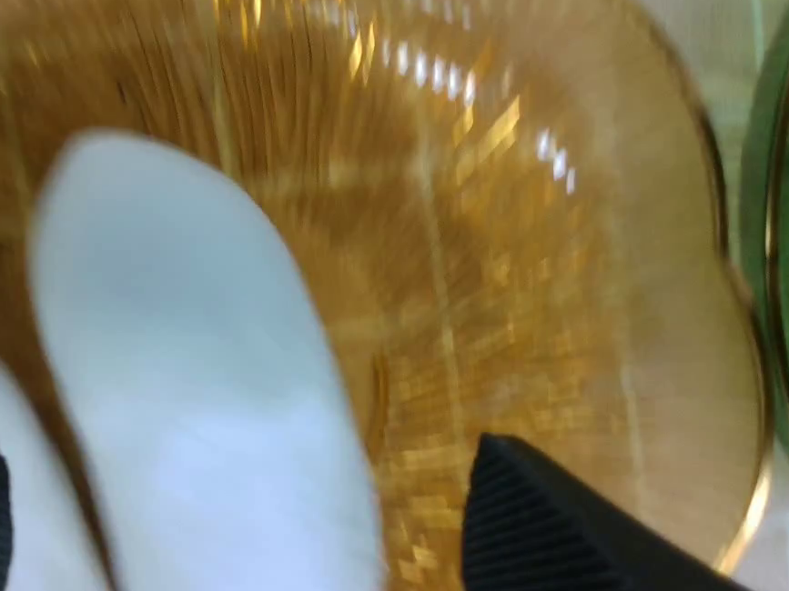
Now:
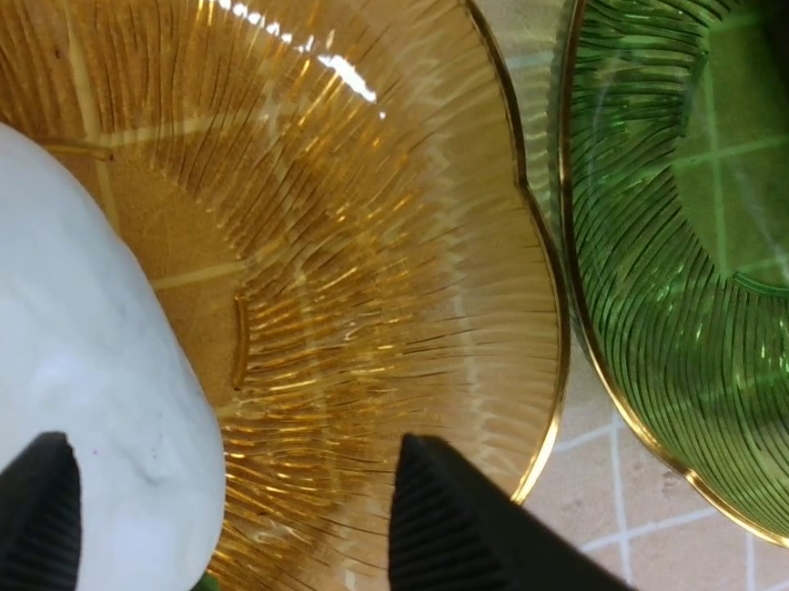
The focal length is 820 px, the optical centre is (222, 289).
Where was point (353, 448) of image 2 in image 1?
hidden
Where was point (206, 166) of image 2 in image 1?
[352, 221]
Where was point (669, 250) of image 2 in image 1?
out of view
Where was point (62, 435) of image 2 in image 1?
on the gripper
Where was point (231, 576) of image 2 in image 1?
out of view
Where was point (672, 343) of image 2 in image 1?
out of view
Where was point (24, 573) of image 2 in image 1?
on the gripper
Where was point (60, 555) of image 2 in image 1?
on the gripper
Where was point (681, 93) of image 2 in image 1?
out of view
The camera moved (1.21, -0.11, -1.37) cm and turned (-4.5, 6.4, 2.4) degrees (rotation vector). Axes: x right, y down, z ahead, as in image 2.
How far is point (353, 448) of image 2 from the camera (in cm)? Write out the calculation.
In image 1: hidden, so can't triangulate
Depth ≈ 22.8 cm
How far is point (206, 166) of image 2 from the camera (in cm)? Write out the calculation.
In image 1: (352, 221)
Lens distortion: small
Corrected for the turn = (352, 221) rotated by (4.5, -6.4, -2.4) degrees = (256, 153)
Shift in x = 256 - 206 = 50 px
Pixels from centre = 256 - 222 = 34 px
Depth = (focal length · move right - pixels from centre · move ahead) / shift = (820 · 1.21 - 34 · (-1.37)) / 50 = (992.2 - (-46.58)) / 50 = 1038.78 / 50 = 20.8 cm
